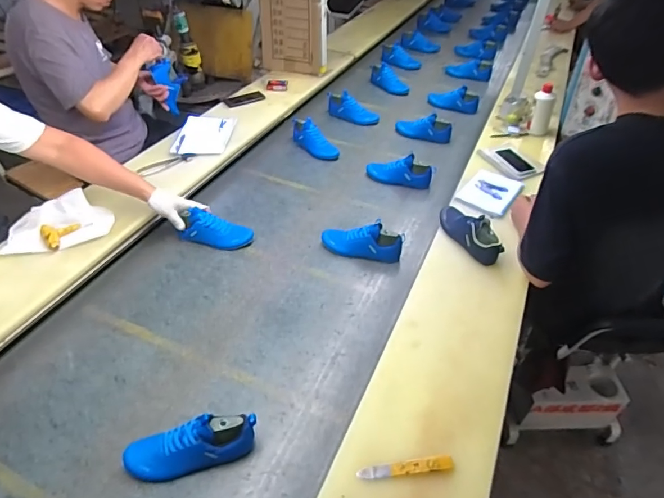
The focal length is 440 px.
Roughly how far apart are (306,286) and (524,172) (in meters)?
0.868

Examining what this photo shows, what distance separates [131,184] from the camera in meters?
1.215

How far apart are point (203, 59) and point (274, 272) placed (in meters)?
1.630

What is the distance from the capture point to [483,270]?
115.2 centimetres

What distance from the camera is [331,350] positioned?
3.347 ft

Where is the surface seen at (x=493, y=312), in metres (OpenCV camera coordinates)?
(0.385, 0.152, 1.022)

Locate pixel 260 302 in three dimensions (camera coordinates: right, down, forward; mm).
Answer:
(-180, 135, 1111)

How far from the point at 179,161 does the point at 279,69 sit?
935mm

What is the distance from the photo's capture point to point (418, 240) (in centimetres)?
131.1

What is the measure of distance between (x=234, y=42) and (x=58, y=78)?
3.594 feet

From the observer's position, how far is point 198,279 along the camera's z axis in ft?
3.879

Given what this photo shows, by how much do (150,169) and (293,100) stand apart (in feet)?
2.327

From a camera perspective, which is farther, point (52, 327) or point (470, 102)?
point (470, 102)

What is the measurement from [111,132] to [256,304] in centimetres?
95.1

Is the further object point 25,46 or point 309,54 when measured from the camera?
point 309,54

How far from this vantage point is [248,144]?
164.2 cm

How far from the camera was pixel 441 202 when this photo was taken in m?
1.464

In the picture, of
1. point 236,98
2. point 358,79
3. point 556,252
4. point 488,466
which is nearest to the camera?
point 488,466

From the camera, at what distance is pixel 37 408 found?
2.988 feet

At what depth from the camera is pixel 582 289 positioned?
1.016m

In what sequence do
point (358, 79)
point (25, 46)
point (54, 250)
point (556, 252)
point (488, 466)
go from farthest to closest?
point (358, 79), point (25, 46), point (54, 250), point (556, 252), point (488, 466)

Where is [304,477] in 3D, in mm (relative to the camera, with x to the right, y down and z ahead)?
(-49, 418, 799)

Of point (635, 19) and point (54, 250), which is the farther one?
point (54, 250)
